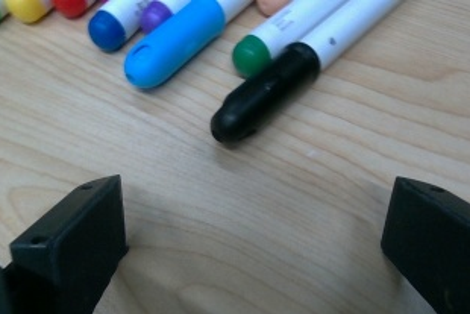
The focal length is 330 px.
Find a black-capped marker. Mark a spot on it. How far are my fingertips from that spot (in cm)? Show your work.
Where the fingertips would meet: at (246, 200), depth ≈ 11.2 cm
Black-capped marker: at (264, 94), depth ≈ 10.9 cm
Forward = object depth - fingertip depth = 10.9 - 11.2 = -0.3 cm
Right of the fingertips ≈ 0.6 cm
Down from the fingertips ≈ -3.5 cm
Distance = √(forward² + right² + down²) = √((-0.3)² + 0.6² + (-3.5)²) = 3.6 cm
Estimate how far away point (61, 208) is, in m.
0.072
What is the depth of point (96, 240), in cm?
7.4
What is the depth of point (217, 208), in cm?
10.7
